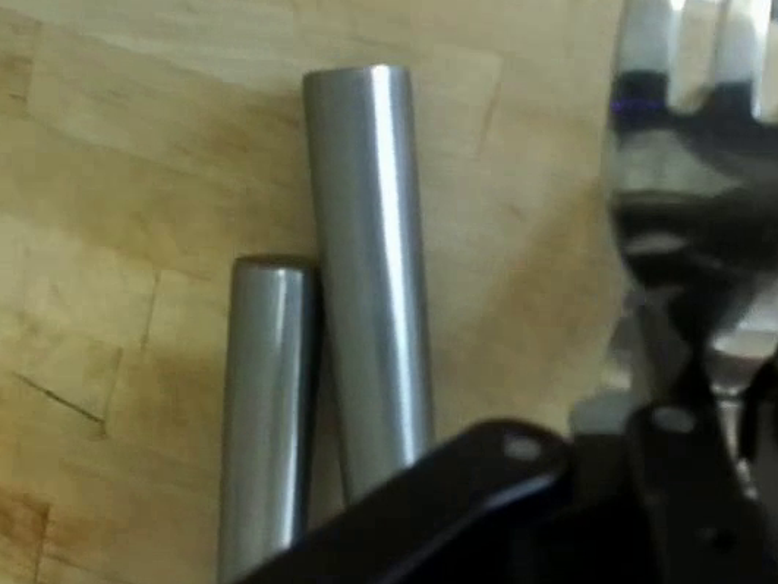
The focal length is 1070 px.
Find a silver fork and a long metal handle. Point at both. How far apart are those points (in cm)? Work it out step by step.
Silver fork: pixel (768, 172), depth ≈ 15.0 cm
Long metal handle: pixel (273, 351), depth ≈ 22.7 cm
Difference across the image ≈ 9.2 cm
Depth difference = 22.7 − 15.0 = 7.7 cm
Straight-line distance = √(difference across the image² + depth difference²) = √(9.2² + 7.7²) = 12.0 cm
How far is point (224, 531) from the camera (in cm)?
23.6
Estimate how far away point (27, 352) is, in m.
0.264
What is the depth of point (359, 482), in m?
0.229
